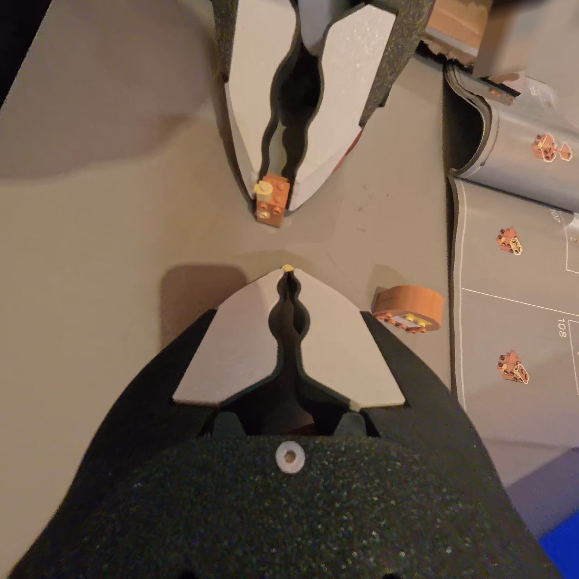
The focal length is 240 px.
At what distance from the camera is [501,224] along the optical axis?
0.625 ft

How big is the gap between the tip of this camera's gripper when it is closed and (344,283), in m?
0.041

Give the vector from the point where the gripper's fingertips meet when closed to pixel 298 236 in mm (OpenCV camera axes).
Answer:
(6, -25, 18)

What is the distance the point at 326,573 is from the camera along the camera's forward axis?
0.121 feet

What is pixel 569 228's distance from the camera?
20.5 centimetres

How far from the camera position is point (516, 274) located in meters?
0.186

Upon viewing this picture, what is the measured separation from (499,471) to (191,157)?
0.280 metres

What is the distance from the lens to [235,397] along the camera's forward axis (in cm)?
6.4

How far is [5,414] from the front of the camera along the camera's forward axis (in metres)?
0.111

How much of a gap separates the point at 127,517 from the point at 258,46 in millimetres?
166

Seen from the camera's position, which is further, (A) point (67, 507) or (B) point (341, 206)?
(B) point (341, 206)

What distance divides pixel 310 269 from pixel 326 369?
0.093 meters

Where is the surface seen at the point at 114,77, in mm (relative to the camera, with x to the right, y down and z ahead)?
(-115, -139, 159)

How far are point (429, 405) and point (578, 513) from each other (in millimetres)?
206

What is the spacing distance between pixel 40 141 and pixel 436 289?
0.266 meters

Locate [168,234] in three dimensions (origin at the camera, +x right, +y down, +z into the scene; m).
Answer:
(-0.072, -0.033, 0.144)

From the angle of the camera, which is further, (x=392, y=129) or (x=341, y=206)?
(x=392, y=129)

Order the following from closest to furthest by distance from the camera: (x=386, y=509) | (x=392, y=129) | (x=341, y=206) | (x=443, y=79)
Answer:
1. (x=386, y=509)
2. (x=341, y=206)
3. (x=392, y=129)
4. (x=443, y=79)

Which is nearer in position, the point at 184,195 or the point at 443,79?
the point at 184,195

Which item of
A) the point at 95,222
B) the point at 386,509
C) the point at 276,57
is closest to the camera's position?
the point at 386,509

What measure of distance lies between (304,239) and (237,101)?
81 millimetres

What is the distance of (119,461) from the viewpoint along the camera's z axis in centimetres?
5.2

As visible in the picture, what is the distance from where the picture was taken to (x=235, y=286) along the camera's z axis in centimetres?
14.6

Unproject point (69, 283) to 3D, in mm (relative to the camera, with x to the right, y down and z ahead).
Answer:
(-116, -3, 128)

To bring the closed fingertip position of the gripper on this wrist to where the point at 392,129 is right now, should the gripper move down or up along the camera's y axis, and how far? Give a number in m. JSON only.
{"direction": "up", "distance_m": 0.122}

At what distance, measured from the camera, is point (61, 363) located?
119mm

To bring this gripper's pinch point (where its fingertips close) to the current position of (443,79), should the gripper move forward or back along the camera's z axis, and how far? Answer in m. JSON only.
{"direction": "forward", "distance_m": 0.084}
